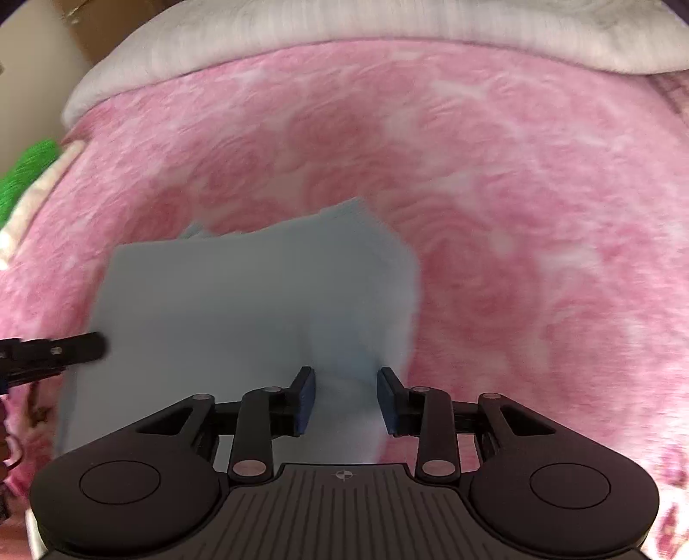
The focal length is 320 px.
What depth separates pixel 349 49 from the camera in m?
0.397

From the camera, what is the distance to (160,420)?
0.069 metres

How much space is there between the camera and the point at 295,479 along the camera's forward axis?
0.052 meters

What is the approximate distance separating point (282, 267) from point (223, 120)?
284 millimetres

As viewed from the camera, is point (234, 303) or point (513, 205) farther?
point (513, 205)

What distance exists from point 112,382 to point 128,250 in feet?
0.438

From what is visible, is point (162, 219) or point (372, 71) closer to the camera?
point (162, 219)

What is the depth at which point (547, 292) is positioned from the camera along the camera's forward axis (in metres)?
0.181

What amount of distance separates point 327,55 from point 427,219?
0.360 meters

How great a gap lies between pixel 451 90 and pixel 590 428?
361mm

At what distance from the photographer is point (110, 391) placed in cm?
16.4

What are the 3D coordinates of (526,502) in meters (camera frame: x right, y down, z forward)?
(0.033, 0.037, 0.039)

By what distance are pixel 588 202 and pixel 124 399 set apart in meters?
0.384

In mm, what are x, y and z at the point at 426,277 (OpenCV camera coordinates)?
(58, -8, 203)

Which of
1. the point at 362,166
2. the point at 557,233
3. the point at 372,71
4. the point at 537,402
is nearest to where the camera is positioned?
the point at 537,402

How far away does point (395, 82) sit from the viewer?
32.7 centimetres

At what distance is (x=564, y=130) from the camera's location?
254 millimetres

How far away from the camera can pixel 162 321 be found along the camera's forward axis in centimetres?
18.0

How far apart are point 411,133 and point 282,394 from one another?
273mm

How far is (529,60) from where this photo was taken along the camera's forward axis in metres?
0.331

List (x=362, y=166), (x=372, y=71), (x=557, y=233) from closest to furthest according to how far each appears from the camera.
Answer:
(x=557, y=233) → (x=362, y=166) → (x=372, y=71)

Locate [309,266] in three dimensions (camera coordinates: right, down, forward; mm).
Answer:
(-15, -12, 178)

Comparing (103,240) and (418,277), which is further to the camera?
(103,240)
